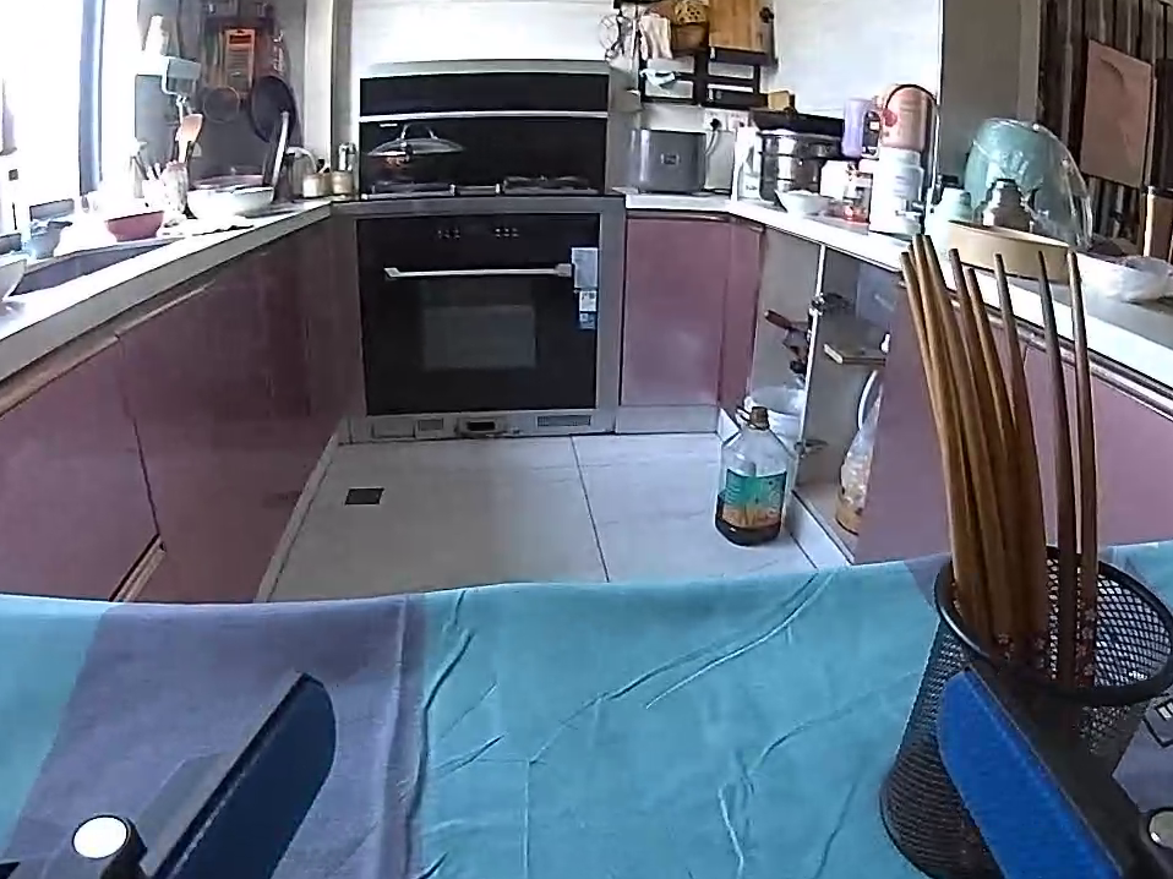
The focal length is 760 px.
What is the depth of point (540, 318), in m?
2.40
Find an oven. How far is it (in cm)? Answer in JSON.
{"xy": [487, 299], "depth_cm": 233.2}
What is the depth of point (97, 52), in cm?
152.5
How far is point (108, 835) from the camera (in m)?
0.06
